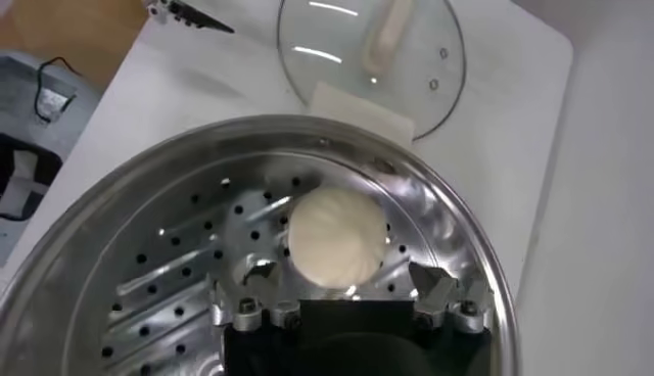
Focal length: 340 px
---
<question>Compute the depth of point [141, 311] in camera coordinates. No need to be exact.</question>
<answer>23cm</answer>
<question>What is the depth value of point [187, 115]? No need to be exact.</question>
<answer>40cm</answer>
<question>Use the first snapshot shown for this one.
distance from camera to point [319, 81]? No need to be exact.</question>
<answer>45cm</answer>
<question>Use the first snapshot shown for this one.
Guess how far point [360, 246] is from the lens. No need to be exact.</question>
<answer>23cm</answer>
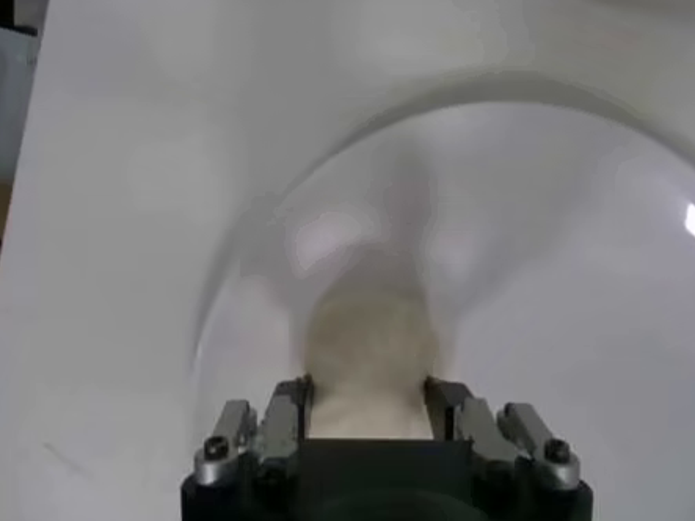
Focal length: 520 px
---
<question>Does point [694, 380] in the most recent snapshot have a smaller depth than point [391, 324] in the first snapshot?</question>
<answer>nope</answer>
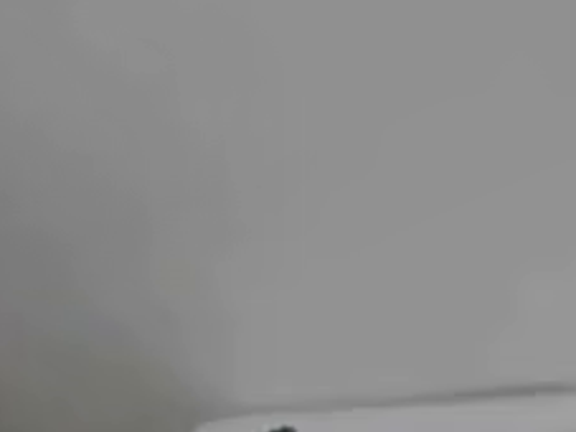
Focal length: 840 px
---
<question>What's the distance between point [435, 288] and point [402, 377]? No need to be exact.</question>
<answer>9cm</answer>
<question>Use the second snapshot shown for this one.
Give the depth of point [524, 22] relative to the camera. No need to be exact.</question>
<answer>27cm</answer>
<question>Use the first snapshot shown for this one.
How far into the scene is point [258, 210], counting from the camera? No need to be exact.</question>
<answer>26cm</answer>
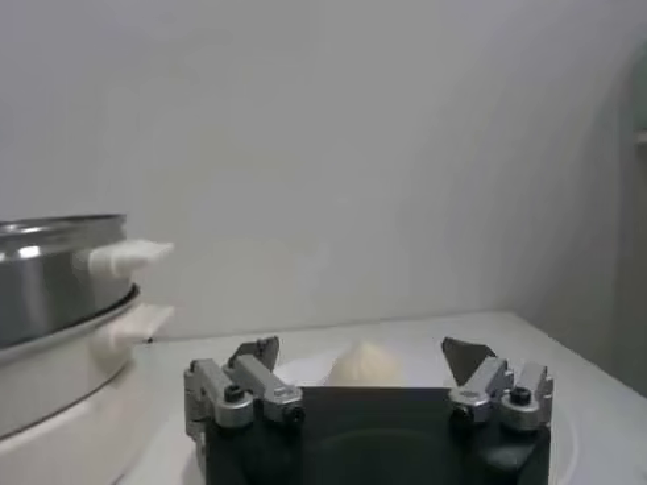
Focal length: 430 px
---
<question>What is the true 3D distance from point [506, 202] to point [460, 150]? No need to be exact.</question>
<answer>12cm</answer>
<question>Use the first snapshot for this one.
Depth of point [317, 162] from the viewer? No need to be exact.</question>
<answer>28cm</answer>
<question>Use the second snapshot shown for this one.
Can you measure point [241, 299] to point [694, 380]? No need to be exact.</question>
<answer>24cm</answer>
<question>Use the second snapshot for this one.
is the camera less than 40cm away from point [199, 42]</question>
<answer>yep</answer>
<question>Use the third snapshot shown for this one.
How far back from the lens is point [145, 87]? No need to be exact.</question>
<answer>74cm</answer>
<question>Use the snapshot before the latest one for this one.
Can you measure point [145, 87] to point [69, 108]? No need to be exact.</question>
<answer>7cm</answer>
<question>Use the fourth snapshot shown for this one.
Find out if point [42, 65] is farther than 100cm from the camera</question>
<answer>nope</answer>
